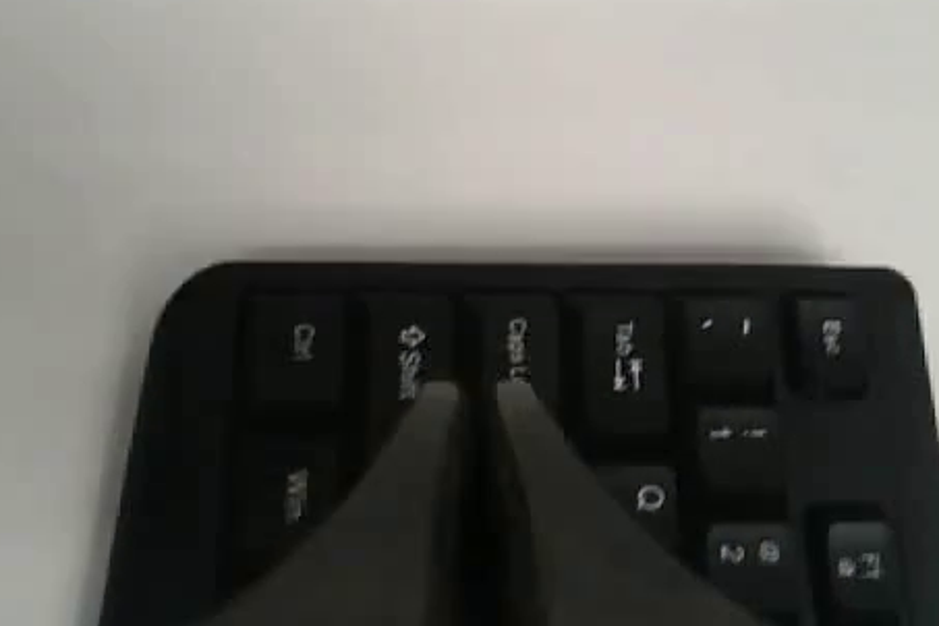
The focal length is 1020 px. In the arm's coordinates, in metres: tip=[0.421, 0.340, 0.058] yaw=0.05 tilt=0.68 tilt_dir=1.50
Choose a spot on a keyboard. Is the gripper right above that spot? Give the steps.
Keyboard: at (747, 407)
Where the gripper would land: (426, 529)
Error right in the image ≈ 0.054 m
Error up in the image ≈ 0.021 m
Image right, in the arm's axes = (cos(yaw), sin(yaw)) = (cos(0.05), sin(0.05)) = (0.999, 0.050)
Image up, in the arm's axes = (-sin(yaw), cos(yaw)) = (-0.050, 0.999)
Move = error right × image right + error up × image up = 0.054 × (0.999, 0.050) + 0.021 × (-0.050, 0.999) = (0.053, 0.024) m
New position = tip + move = (0.421, 0.340) + (0.053, 0.024) = (0.474, 0.364) m
Length of the move = √(0.053² + 0.024²) = 0.058 m
Lined up (within 0.02 m)? 0.058 ≥ 0.02, so no
